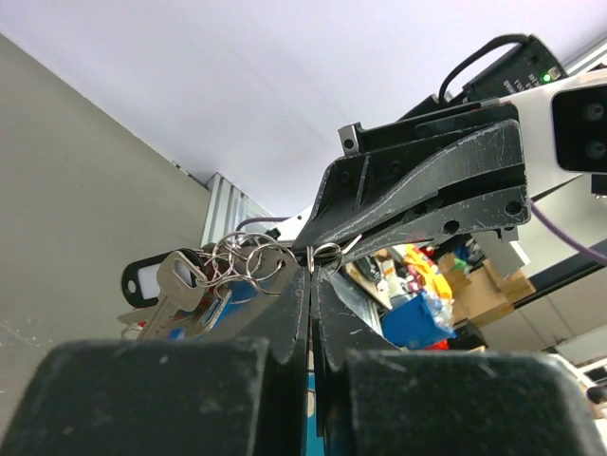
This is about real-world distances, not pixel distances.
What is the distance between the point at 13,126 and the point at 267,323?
21.83 inches

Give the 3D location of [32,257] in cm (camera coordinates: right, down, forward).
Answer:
(-30.1, 3.2, 40.0)

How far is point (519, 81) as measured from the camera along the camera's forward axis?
232 mm

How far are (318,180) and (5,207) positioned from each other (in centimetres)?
56.7

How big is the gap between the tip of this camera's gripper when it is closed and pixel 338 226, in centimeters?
2.8

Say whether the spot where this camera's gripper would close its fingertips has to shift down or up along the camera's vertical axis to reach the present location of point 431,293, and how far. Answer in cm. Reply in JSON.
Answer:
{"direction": "down", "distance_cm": 51.2}

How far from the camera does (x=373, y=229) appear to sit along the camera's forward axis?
0.582ft

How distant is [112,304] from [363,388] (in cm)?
48.4

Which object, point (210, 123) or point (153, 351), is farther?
point (210, 123)

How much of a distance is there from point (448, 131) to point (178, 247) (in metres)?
0.494

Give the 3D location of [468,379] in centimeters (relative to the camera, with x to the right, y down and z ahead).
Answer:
(1.4, 1.3, 3.2)

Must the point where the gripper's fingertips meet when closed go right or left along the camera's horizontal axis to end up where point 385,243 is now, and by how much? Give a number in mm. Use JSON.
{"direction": "right", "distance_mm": 36}

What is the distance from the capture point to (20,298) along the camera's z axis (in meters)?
0.368

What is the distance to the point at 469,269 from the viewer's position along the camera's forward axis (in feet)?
13.784

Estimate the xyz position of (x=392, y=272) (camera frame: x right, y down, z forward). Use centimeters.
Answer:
(76.7, 39.8, 339.2)

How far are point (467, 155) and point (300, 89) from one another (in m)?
0.564

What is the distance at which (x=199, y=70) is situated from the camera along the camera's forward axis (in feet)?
2.116

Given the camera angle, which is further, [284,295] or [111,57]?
[111,57]

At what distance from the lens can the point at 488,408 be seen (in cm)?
3.0

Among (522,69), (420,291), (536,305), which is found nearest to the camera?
(522,69)

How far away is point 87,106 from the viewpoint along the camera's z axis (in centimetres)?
60.2

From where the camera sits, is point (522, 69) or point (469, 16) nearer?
point (522, 69)

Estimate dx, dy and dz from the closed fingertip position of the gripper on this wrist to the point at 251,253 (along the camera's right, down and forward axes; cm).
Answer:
(-2.5, -0.9, 0.7)

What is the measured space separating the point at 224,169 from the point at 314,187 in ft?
0.674

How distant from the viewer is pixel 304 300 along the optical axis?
4.16 inches

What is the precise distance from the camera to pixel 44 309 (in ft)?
1.245

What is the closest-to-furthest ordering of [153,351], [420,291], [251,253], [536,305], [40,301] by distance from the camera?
[153,351] < [251,253] < [40,301] < [420,291] < [536,305]
